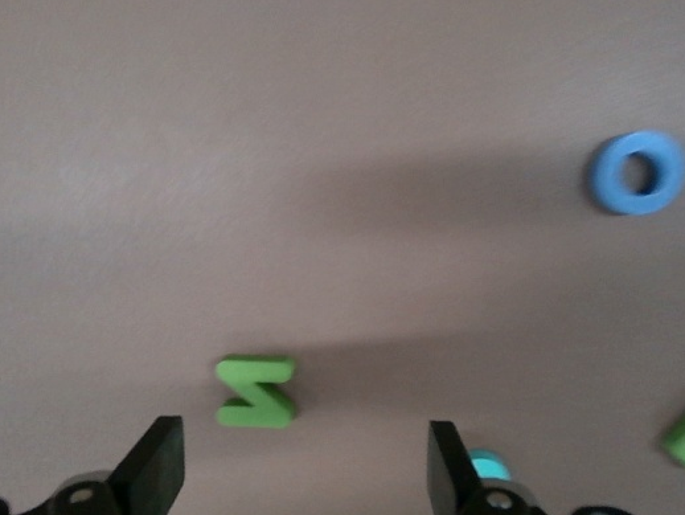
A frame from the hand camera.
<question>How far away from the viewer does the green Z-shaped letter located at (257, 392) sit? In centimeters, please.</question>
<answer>Around 21.9 cm</answer>
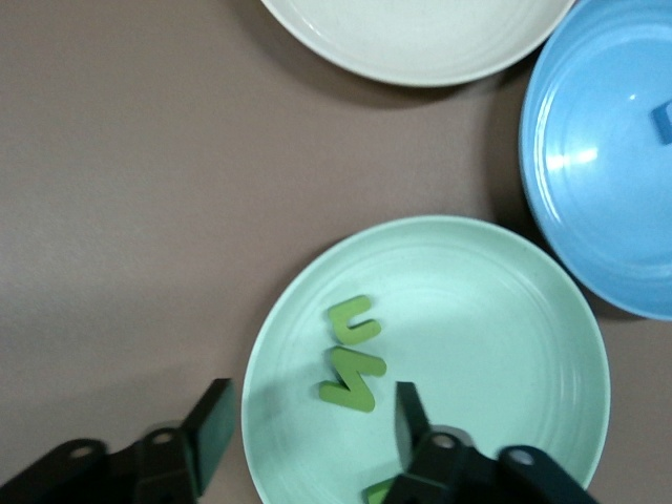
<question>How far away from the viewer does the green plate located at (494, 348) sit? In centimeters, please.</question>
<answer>Around 22.8 cm</answer>
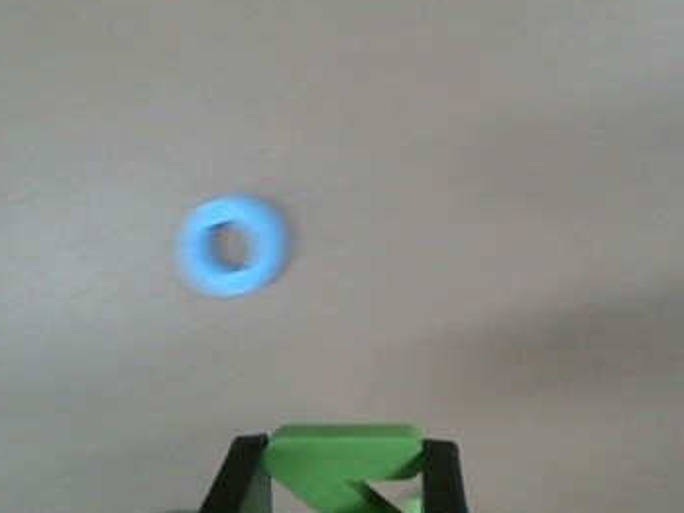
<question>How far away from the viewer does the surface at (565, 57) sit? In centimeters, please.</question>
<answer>Around 23.4 cm</answer>
